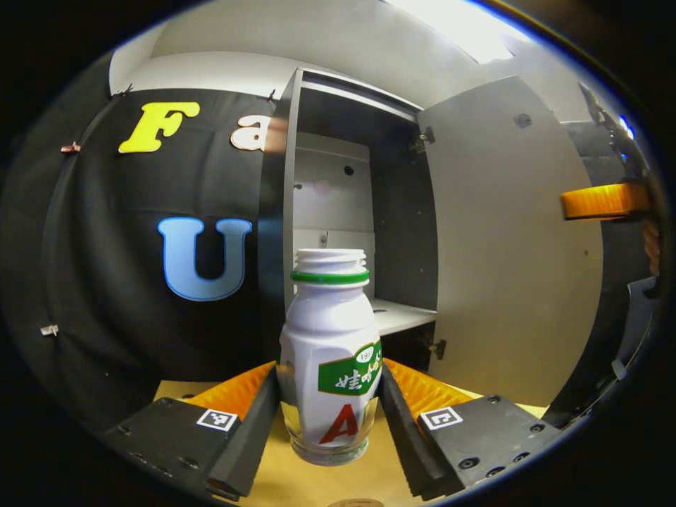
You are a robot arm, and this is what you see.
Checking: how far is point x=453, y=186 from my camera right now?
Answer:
9.6 inches
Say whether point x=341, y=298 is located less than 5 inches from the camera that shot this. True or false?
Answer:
true
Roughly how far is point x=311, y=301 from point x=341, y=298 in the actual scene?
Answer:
0.5 inches
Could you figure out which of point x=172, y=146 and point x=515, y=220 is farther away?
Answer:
point x=172, y=146
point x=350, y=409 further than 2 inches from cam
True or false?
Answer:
true
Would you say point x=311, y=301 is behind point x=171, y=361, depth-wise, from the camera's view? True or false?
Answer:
false
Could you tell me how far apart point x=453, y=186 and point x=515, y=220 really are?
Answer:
3.8 inches
